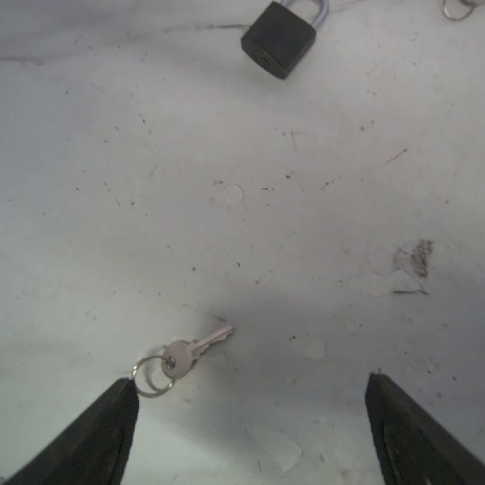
### For the small silver key at x=182, y=352, the stationary target, which direction must the padlock at x=276, y=41 be moved horizontally in the image?
1. right
2. left
2. left

### To reach the padlock at x=276, y=41, which vertical direction in the picture must the small silver key at x=182, y=352 travel?
1. up
2. down
1. up

### Does 30 centimetres of forward motion overshoot the padlock at x=276, y=41, in terms of where the gripper's fingertips end up?
1. Yes
2. No
1. Yes

